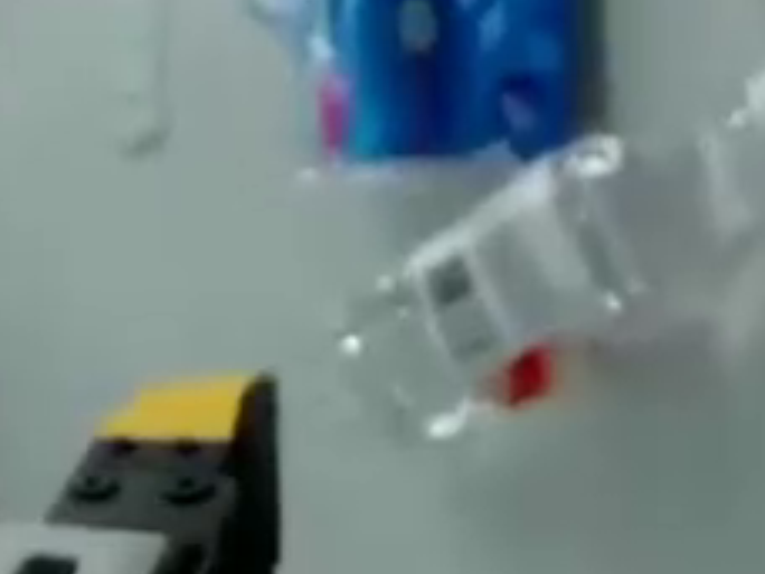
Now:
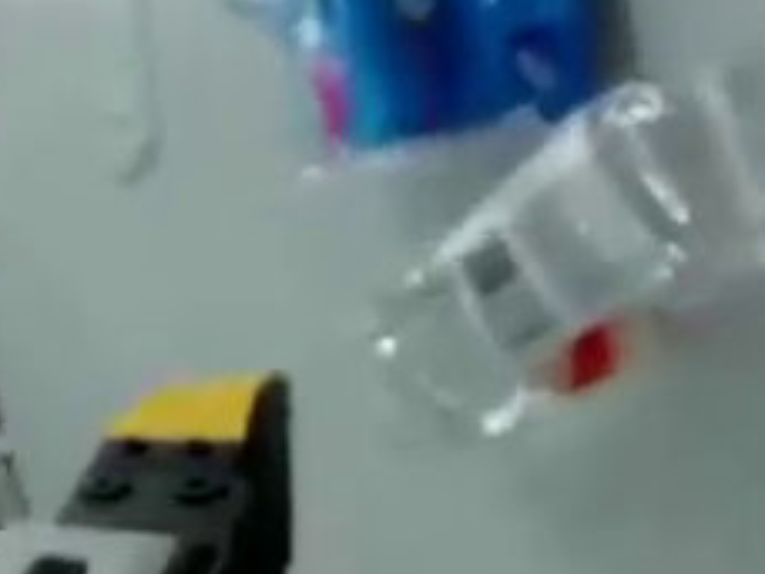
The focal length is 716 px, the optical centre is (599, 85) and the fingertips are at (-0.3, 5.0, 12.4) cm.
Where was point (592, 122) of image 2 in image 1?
[556, 167]
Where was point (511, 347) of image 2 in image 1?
[460, 358]
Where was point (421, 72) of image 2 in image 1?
[416, 99]
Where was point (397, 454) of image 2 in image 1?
[353, 452]
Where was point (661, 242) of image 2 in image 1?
[602, 283]
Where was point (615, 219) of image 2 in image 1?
[565, 256]
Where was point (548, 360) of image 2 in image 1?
[491, 375]
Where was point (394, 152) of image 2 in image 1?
[383, 168]
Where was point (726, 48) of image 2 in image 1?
[696, 109]
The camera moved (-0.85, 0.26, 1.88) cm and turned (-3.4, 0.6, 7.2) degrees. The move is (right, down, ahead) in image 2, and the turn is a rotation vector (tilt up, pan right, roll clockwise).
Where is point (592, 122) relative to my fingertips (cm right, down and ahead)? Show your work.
Match in image 1: (556, 167)
Lens distortion: small
With the camera's turn undone = (556, 167) rotated by (3.4, -0.6, -7.2) degrees = (557, 130)
Parallax in x = 557 - 592 = -35 px
Pixels from centre = 557 - 599 = -42 px
Depth = (focal length · move right - pixels from centre · move ahead) / parallax = (716 · (-0.85) - (-42) · 1.88) / (-35) = (-608.6 - (-78.96)) / (-35) = -529.64 / (-35) = 15.1 cm
Right of the camera = (x - centre x) · depth / focal length = (592 - 599) · 15.1 / 716 = -0.1 cm
Down from the camera = (y - centre y) · depth / focal length = (122 - 85) · 15.1 / 716 = 0.8 cm
Offset = (right, down, depth) - fingertips = (-0.1, 0.8, 15.1) - (-0.3, 5.0, 12.4) = (0.2, -4.2, 2.7) cm
Between the fingers? no
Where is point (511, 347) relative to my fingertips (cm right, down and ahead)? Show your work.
Match in image 1: (460, 358)
Lens distortion: too large to triangulate
Depth by eye ≈ 14.7 cm
Right of the camera ≈ -1.9 cm
Down from the camera ≈ 5.7 cm
Offset = (right, down, depth) - fingertips = (-1.9, 5.7, 14.7) - (-0.3, 5.0, 12.4) = (-1.6, 0.7, 2.3) cm
Between the fingers? no
